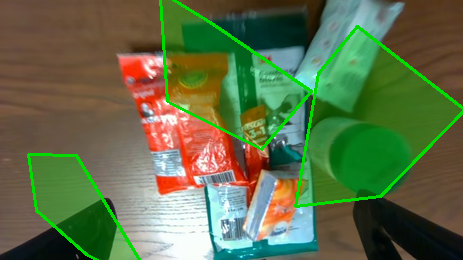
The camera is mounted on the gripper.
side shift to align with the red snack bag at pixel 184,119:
Left by 4.6 cm.
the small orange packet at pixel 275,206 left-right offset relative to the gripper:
Right by 4.7 cm.
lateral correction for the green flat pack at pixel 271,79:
Right by 4.6 cm.
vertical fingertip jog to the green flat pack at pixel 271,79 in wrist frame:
Up by 1.2 cm.
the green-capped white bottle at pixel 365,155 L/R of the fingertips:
Right.
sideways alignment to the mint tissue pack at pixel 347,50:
Right by 12.6 cm.
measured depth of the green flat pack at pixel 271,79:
26.4 cm.
